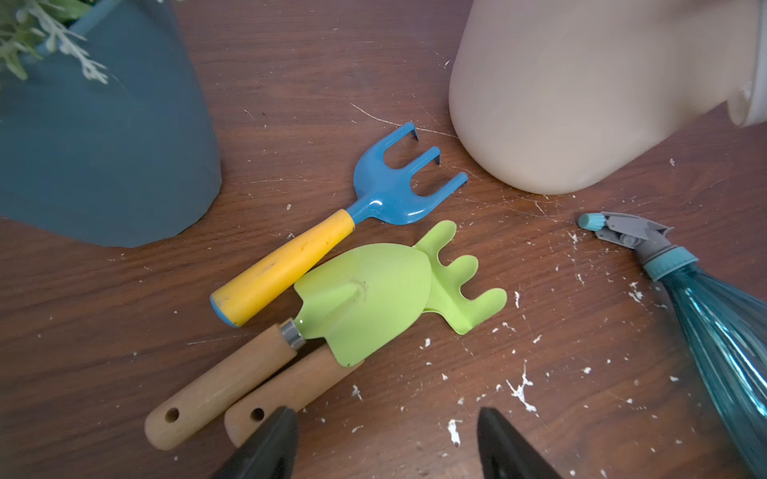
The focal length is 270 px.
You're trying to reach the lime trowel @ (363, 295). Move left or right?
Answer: left
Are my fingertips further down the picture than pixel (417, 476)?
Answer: no
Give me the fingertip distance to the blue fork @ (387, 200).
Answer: approx. 14 centimetres
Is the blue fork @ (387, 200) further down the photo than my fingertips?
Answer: no
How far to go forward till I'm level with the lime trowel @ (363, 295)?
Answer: approx. 9 centimetres
